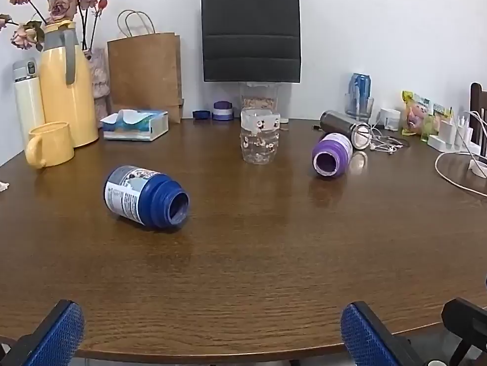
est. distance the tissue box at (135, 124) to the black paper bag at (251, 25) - 0.383 m
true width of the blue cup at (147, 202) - 0.062 m
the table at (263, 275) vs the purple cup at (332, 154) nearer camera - the table
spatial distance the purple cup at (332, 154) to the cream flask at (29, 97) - 0.625 m
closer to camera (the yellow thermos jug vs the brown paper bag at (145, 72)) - the yellow thermos jug
